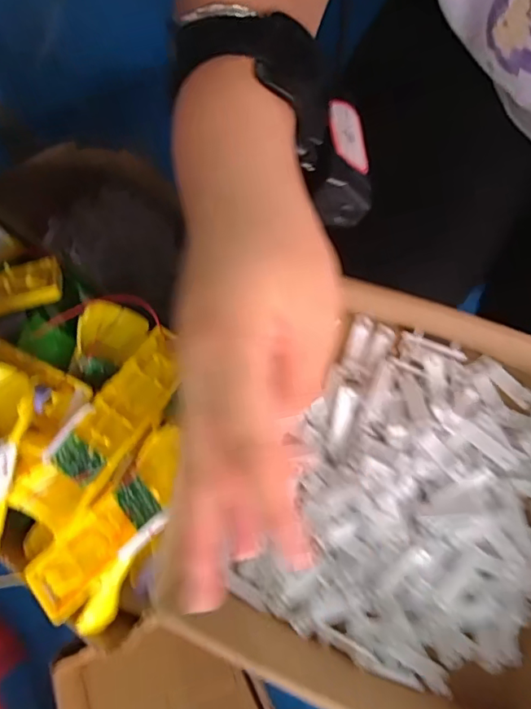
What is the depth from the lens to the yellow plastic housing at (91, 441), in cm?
37.7
